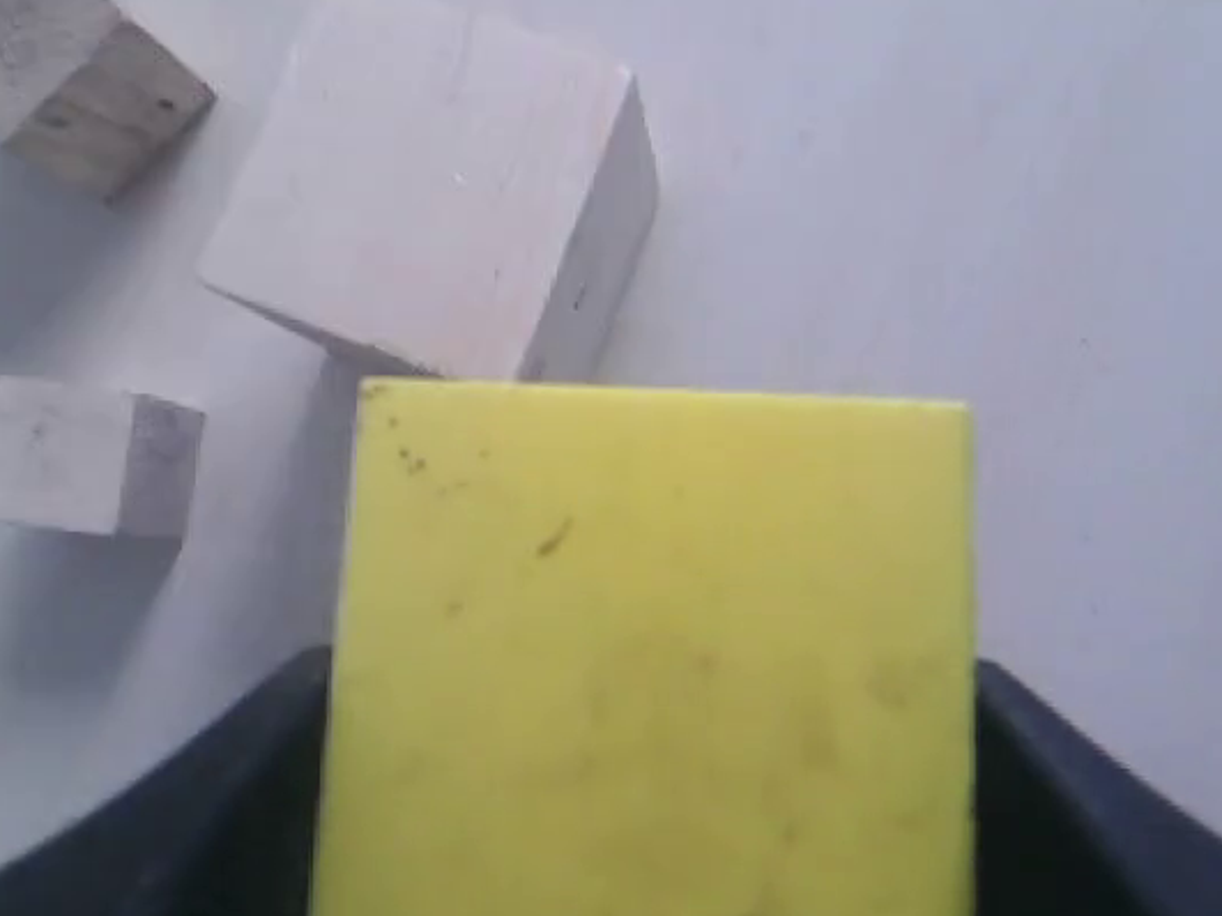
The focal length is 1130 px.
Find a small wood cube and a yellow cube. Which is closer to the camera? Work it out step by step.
Small wood cube: pixel (24, 37), depth ~ 30.7 cm
Yellow cube: pixel (647, 756), depth ~ 10.3 cm
Compare the depths: 10.3 < 30.7
Closer to the camera: yellow cube
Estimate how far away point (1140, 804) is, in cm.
8.8
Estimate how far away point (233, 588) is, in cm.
33.6
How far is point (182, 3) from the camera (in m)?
0.359
